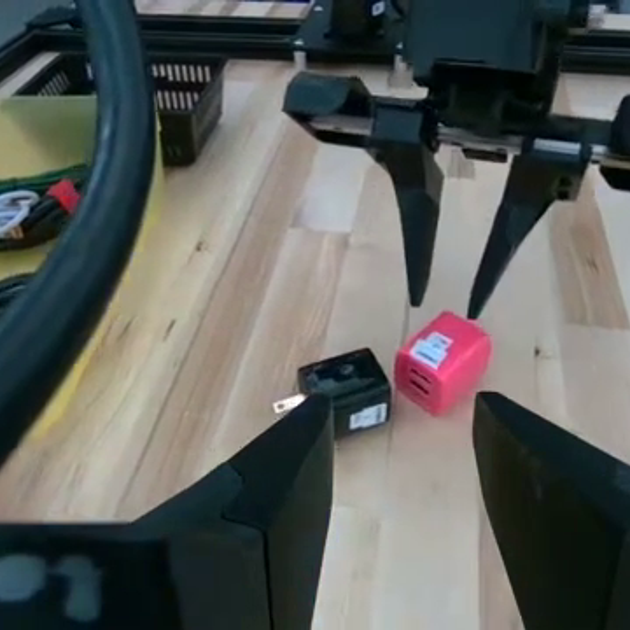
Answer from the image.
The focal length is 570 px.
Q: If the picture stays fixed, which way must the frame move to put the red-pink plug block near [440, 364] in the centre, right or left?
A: right
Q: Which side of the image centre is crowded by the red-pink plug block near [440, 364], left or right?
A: right
